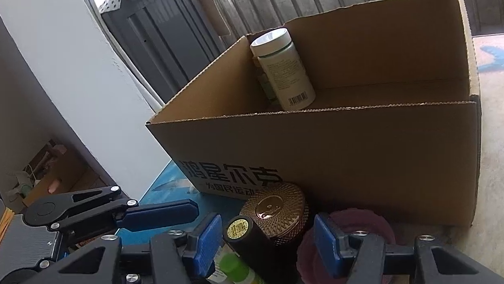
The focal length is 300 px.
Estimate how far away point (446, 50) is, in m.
0.278
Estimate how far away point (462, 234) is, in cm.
17.9
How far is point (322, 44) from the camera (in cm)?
36.4
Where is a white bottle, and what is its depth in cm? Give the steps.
Pixel: (285, 69)
Edges: (267, 78), (302, 63)
Span in pixels = sqrt((302 - 267)**2 + (78 - 63)**2) = 38 px
True span ~ 4.7 cm
Depth = focal length * true span / span in pixels = 300 * 4.7 / 38 = 37.1 cm
